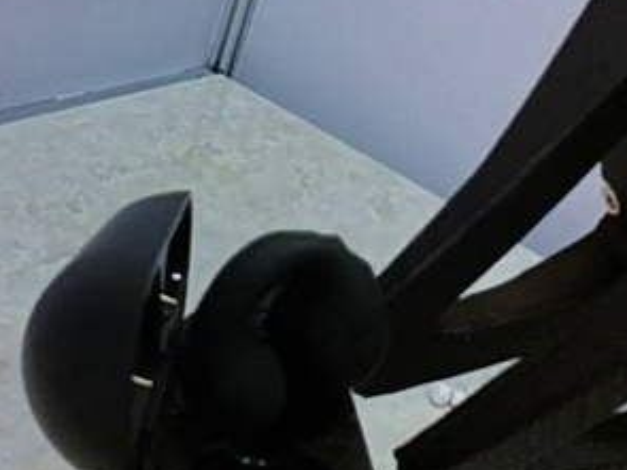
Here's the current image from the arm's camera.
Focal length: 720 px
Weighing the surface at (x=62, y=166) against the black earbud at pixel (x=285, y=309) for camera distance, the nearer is the black earbud at pixel (x=285, y=309).
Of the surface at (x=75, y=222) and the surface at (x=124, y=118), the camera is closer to the surface at (x=75, y=222).
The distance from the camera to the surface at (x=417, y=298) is ten centimetres.
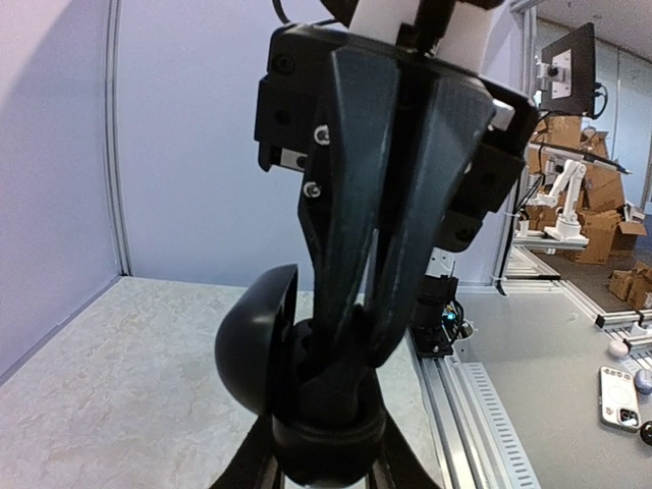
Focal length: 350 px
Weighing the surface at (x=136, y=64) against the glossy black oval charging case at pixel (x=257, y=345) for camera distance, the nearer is the glossy black oval charging case at pixel (x=257, y=345).
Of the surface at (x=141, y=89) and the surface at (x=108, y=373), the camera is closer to the surface at (x=108, y=373).
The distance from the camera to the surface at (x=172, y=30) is sixty-nine centimetres.
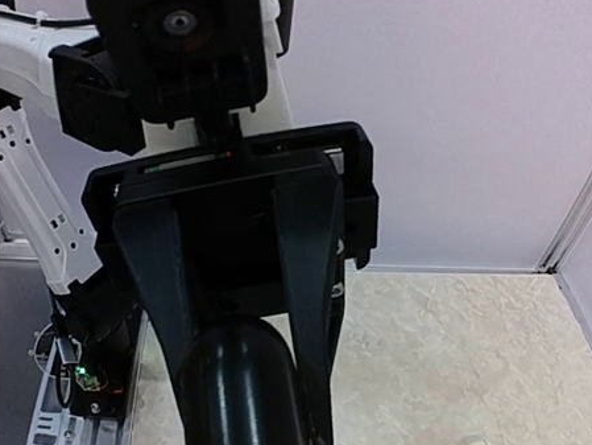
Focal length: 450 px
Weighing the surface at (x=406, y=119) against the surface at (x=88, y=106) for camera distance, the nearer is the surface at (x=88, y=106).
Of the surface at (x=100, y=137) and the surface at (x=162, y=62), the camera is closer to the surface at (x=162, y=62).
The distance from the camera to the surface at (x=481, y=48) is fifty-three centimetres.
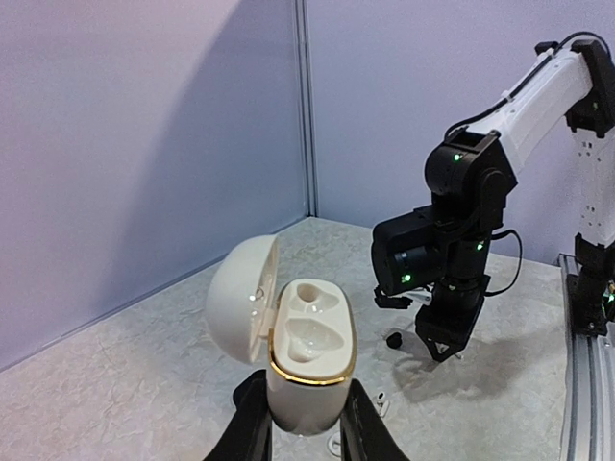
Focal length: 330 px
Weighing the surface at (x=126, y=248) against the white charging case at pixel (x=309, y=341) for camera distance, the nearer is the white charging case at pixel (x=309, y=341).
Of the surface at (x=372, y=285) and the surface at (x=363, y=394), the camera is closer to the surface at (x=363, y=394).
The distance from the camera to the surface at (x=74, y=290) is fifty centimetres.
